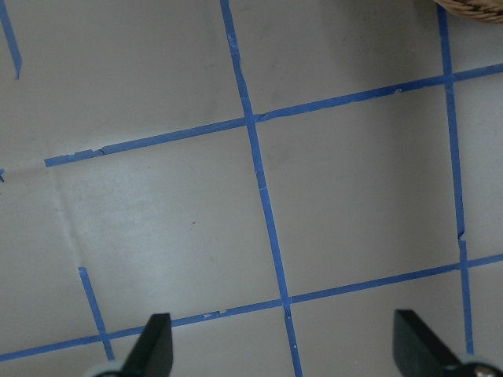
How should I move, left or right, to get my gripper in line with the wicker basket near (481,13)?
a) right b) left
a) right
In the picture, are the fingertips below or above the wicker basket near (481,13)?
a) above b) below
b) below
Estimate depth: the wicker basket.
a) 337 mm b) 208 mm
a) 337 mm
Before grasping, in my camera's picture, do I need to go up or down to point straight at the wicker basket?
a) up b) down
a) up
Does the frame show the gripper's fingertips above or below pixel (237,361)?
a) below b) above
b) above
